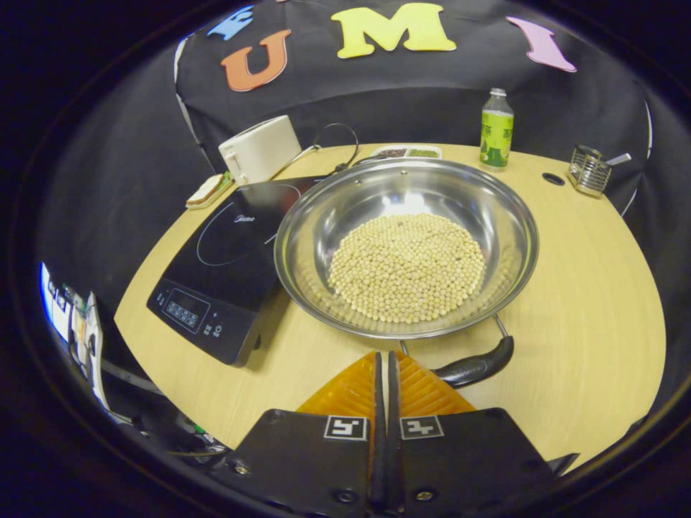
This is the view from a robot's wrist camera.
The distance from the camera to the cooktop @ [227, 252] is 305 millimeters.
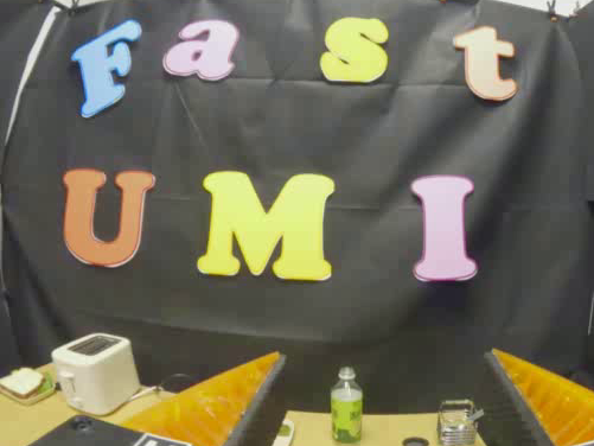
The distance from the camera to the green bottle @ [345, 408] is 647 millimeters.
